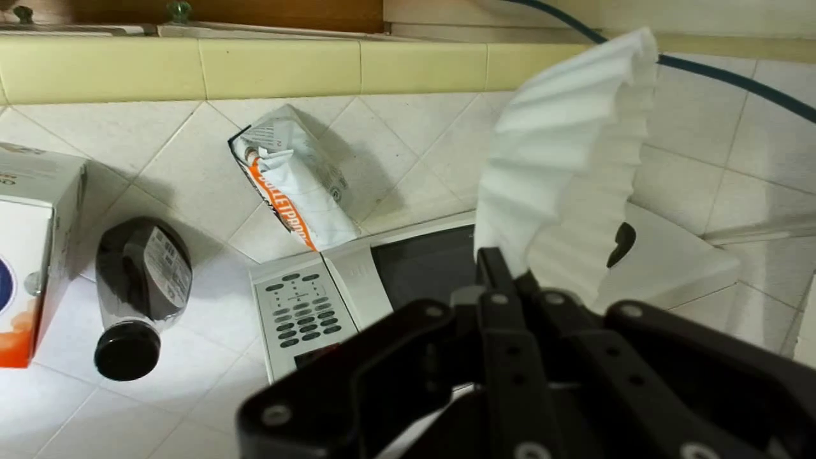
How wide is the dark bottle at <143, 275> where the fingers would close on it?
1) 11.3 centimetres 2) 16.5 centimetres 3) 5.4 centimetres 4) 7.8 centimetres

4) 7.8 centimetres

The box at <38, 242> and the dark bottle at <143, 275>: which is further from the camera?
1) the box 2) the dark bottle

2) the dark bottle

